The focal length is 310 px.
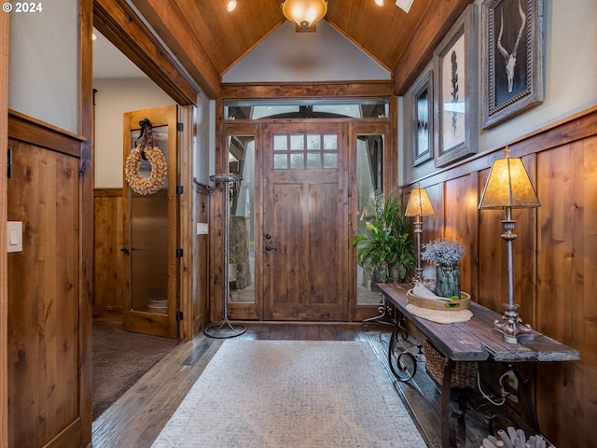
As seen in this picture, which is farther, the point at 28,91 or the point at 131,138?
the point at 131,138

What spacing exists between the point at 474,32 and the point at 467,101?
468 mm

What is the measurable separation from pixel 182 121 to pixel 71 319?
2377 millimetres

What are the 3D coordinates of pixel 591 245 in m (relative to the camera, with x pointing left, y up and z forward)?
(-1.26, -0.09, 1.31)

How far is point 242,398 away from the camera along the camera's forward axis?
2.13 meters

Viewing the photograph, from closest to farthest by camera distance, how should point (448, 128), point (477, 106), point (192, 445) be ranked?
point (192, 445) → point (477, 106) → point (448, 128)

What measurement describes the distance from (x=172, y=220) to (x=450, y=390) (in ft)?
9.62

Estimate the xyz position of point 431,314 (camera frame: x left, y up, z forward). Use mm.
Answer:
(-772, -523, 1774)

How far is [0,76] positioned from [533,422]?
2.65 metres

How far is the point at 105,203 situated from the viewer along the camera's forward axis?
405 cm

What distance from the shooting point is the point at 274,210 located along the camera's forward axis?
387cm

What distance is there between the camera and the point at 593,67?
1289 millimetres

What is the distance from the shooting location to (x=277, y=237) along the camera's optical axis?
12.7 feet

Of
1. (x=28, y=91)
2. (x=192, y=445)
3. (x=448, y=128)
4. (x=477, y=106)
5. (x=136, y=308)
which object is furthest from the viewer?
(x=136, y=308)

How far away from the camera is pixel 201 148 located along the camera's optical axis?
356 cm

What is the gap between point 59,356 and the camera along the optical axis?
1541 mm

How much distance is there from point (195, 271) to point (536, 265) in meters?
3.00

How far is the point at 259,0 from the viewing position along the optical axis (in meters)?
3.25

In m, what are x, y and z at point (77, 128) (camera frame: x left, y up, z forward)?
(1.20, 0.52, 1.66)

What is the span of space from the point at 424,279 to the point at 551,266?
115 centimetres

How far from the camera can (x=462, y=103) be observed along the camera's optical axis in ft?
7.62

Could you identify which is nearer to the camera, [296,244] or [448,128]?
[448,128]

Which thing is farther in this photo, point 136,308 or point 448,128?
point 136,308
